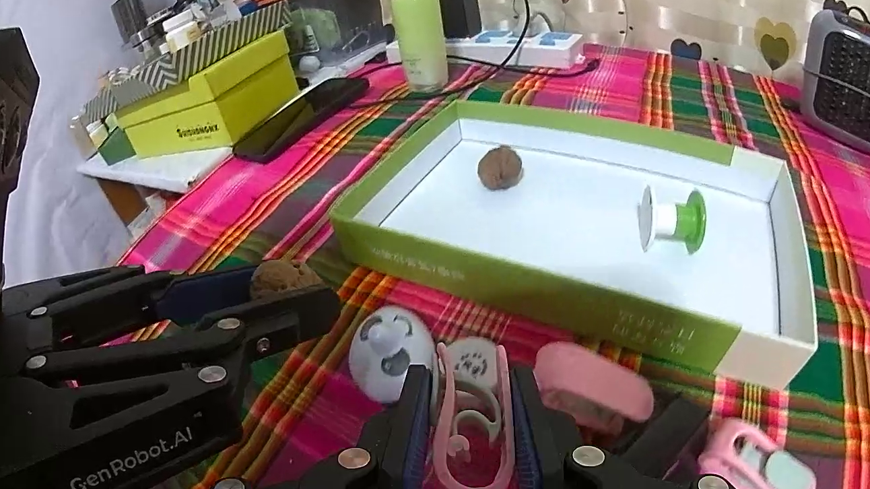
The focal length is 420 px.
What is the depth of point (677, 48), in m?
0.44
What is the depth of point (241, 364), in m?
0.09
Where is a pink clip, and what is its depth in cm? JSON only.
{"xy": [451, 444], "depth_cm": 10.8}
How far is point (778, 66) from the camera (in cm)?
39.1
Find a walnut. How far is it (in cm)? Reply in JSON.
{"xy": [499, 170], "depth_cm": 24.8}
